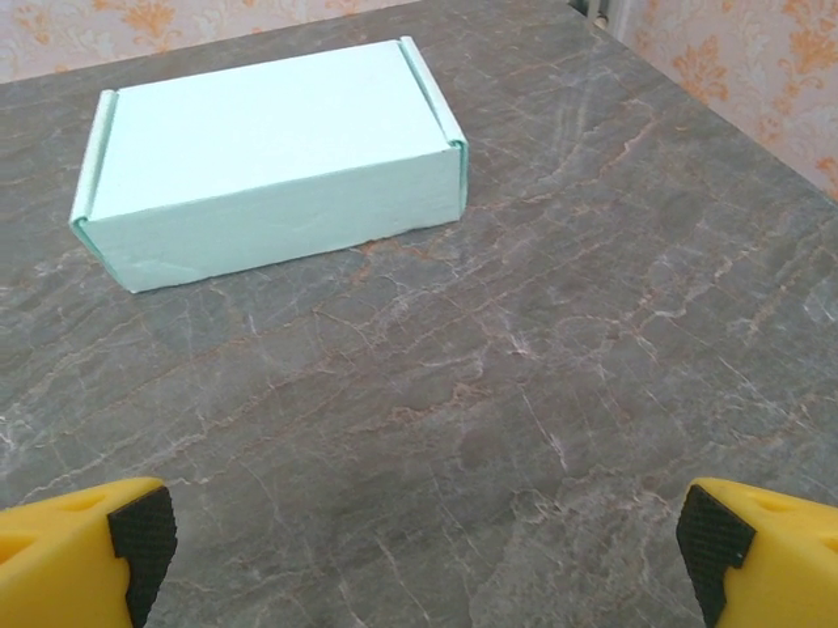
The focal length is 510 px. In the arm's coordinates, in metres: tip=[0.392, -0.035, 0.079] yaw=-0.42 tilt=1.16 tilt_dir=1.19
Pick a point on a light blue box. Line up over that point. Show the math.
Light blue box: pixel (228, 170)
Where the gripper would land: (445, 584)
Offset right in the picture ≈ -0.080 m
Offset up in the picture ≈ 0.138 m
Picture right, in the arm's axes = (cos(yaw), sin(yaw)) = (cos(-0.42), sin(-0.42)) = (0.913, -0.408)
Picture up, in the arm's axes = (-sin(yaw), cos(yaw)) = (0.408, 0.913)
Move = offset right · picture right + offset up · picture up = -0.080 · (0.913, -0.408) + 0.138 · (0.408, 0.913) = (-0.017, 0.159) m
New position = tip + move = (0.392, -0.035) + (-0.017, 0.159) = (0.375, 0.124) m
Length of the move = √((-0.017)² + 0.159²) = 0.160 m
Lined up to begin with (within 0.02 m)? 0.160 ≥ 0.02, so no
